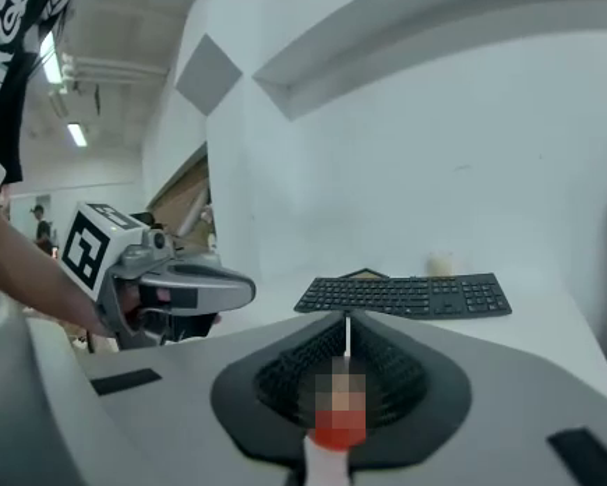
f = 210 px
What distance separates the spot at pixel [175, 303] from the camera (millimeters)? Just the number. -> 185
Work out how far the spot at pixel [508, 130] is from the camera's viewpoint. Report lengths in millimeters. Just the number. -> 280
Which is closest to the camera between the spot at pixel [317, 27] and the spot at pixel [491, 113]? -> spot at pixel [491, 113]
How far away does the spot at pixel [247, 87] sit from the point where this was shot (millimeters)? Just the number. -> 640
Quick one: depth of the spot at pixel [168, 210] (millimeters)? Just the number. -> 2996
